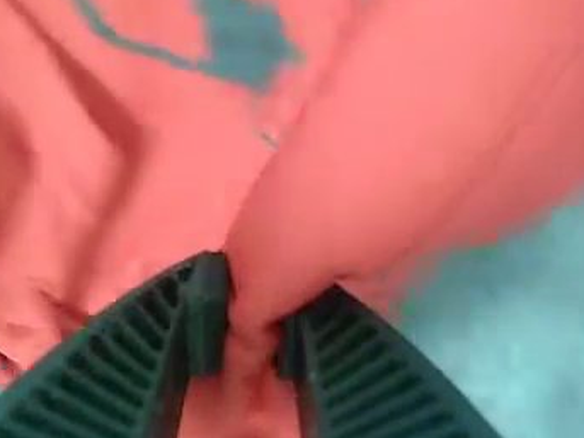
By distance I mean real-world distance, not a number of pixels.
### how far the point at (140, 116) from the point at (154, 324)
It comes to 7.7 cm.

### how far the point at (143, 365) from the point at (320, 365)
It comes to 2.4 cm.

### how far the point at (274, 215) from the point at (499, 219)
It comes to 6.8 cm.

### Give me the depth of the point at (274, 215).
About 13.3 cm.

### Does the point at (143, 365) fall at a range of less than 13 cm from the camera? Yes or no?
yes

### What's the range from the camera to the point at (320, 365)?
About 10.9 cm from the camera.

